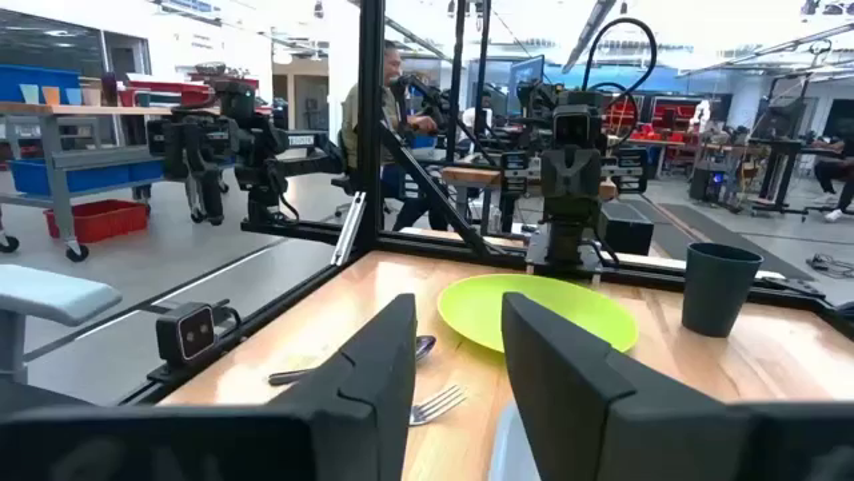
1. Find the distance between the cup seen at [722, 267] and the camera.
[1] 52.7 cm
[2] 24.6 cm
[1] 52.7 cm
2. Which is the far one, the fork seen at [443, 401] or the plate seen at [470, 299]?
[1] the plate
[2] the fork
[1] the plate
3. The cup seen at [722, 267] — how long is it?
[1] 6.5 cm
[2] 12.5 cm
[2] 12.5 cm
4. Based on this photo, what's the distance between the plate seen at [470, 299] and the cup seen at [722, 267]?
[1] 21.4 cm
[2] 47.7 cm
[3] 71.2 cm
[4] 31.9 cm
[4] 31.9 cm
